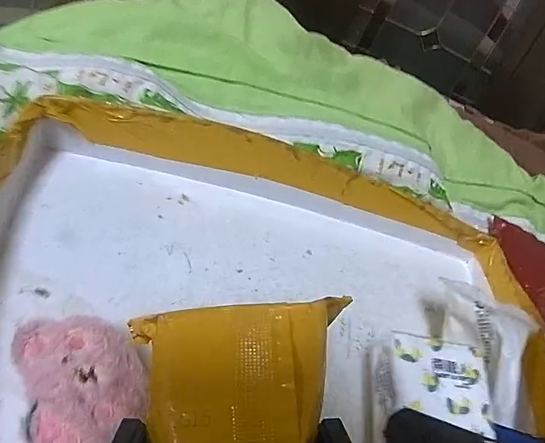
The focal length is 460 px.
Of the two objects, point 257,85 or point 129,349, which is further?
point 257,85

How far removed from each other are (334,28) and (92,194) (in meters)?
0.825

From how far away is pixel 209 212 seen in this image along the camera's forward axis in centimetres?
24.1

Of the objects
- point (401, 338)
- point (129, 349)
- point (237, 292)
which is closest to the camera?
point (129, 349)

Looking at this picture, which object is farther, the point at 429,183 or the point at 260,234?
the point at 429,183

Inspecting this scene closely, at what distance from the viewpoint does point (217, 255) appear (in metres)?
0.226

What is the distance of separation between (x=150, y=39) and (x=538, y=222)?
14.01 inches

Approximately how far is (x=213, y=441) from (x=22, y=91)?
0.728ft

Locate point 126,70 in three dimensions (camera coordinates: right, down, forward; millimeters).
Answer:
(-85, -95, 259)

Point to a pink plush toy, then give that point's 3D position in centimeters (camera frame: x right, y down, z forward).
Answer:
(78,383), at (-6.4, 5.2, 13.3)

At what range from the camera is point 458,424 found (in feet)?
0.560

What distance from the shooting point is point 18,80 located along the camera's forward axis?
0.230 m

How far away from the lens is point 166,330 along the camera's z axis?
122mm

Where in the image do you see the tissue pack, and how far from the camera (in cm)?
[439,383], 17.9 cm

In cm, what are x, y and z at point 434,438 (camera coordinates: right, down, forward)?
(5.9, 7.4, 14.1)

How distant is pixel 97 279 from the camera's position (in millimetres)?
192

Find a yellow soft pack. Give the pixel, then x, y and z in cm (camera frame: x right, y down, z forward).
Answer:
[238, 406], at (-0.8, 4.7, 10.9)

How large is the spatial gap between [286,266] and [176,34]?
0.180m

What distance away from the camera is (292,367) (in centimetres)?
11.7

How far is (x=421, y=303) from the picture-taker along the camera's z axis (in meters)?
0.261
